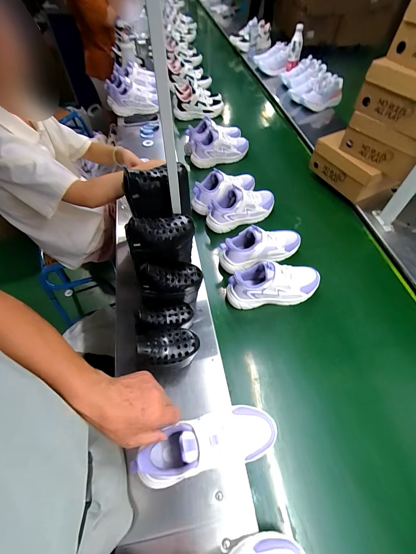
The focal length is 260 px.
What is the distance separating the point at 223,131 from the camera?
43.44 inches

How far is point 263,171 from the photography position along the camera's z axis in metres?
1.063

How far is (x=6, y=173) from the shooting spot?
67.0 cm

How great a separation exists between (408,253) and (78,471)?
92.6 cm

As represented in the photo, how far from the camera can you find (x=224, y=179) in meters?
0.854

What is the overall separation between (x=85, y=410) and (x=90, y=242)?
0.771m

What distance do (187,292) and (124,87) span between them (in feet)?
3.735

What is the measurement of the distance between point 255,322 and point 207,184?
19.65 inches

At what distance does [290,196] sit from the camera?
39.65 inches

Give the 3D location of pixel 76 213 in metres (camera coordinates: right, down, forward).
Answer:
(-0.468, -0.225, 0.936)

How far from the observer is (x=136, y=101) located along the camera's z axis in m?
1.225

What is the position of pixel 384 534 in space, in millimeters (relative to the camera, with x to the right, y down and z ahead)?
(308, 449, 456)

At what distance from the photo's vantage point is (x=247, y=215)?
2.759ft

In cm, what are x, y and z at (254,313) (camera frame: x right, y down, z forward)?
(12.3, 9.8, 69.3)

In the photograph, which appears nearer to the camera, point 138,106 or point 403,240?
point 403,240

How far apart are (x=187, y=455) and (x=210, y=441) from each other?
0.046 m

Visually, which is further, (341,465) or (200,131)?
(200,131)

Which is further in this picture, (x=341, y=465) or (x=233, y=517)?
(x=341, y=465)

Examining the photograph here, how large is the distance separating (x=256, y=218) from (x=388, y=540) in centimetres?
77.8

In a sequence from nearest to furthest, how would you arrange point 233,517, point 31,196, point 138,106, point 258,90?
point 233,517 < point 31,196 < point 138,106 < point 258,90

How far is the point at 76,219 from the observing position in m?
0.940

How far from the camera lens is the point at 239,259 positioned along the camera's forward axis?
0.727m

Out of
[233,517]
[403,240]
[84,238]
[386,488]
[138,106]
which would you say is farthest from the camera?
[138,106]
